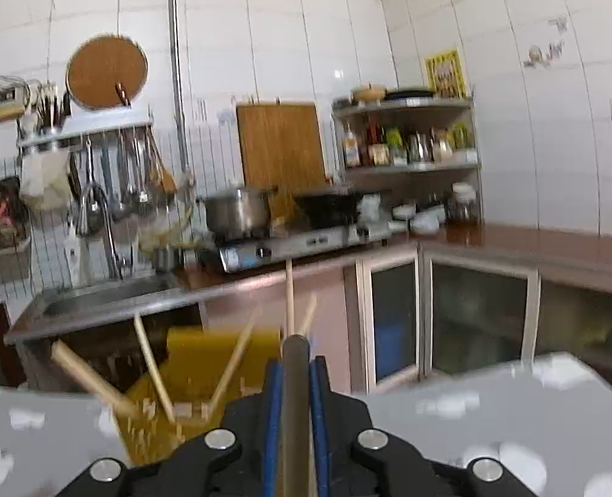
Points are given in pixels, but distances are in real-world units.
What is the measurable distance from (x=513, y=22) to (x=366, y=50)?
93.1 cm

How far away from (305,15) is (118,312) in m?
1.813

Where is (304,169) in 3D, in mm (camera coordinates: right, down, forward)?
(-6, -404, 1873)

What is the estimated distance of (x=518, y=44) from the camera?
1408mm

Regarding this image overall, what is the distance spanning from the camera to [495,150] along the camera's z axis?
5.580ft

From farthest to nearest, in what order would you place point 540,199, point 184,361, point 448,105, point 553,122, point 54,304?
point 448,105, point 540,199, point 553,122, point 54,304, point 184,361

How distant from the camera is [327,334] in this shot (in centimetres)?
141.9

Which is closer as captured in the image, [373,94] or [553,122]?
[553,122]

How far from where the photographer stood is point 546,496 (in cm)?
23.2

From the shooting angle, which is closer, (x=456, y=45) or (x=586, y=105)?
(x=586, y=105)

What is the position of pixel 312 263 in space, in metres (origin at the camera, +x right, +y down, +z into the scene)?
(0.024, 0.050, 1.301)

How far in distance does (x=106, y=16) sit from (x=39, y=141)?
2.254ft

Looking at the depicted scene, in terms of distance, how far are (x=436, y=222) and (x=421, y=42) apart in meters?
1.137

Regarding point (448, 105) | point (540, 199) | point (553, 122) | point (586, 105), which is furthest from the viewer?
point (448, 105)

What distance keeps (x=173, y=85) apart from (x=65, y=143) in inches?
21.87

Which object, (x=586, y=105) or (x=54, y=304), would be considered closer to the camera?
(x=54, y=304)

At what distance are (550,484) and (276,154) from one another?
1730 millimetres

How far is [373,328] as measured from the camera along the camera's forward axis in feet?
4.792

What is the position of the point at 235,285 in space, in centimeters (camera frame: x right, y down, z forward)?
(-21.7, 11.3, 113.3)

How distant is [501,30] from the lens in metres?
1.458

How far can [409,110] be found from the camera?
1821mm

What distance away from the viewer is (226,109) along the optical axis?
1.664m

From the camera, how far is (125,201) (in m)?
1.395
